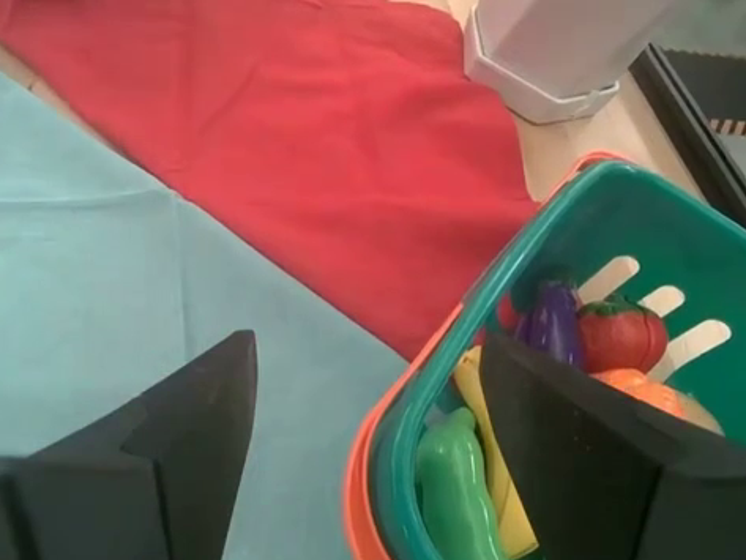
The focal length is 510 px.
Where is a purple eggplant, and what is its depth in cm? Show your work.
Pixel: (554, 333)
Edges: (527, 324), (578, 324)
Span in the image = 578 - 527 = 51 px
True span ≈ 2.6 cm
Depth = focal length * true span / span in the image = 510 * 2.6 / 51 = 26.0 cm
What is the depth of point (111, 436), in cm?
6.4
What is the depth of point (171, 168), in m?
0.297
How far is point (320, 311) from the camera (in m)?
0.268
